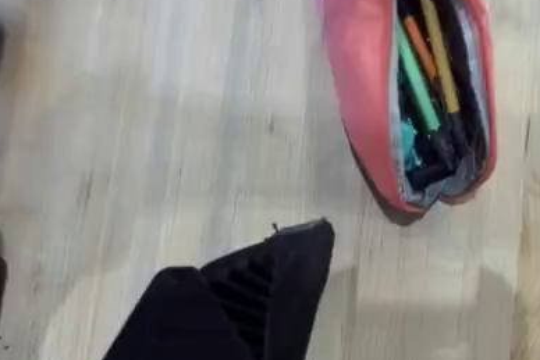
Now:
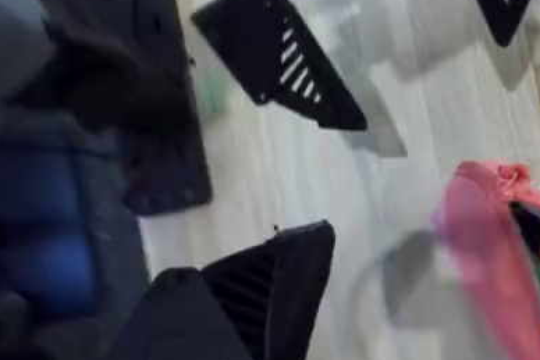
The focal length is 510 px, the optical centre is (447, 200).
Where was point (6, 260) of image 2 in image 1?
out of view
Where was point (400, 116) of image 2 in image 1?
out of view
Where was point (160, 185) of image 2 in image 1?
out of view
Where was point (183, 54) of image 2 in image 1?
out of view
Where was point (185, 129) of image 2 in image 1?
out of view
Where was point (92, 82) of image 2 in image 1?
out of view
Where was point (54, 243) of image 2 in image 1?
out of view
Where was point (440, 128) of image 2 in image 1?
out of view
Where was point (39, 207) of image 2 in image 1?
out of view
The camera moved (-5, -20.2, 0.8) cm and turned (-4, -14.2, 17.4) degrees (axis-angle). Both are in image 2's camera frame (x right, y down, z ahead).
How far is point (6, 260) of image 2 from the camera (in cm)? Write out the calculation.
In image 1: out of view, so can't triangulate
Depth ≈ 143.1 cm
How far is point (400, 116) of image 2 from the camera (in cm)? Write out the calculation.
In image 1: out of view, so can't triangulate
Depth ≈ 42.3 cm
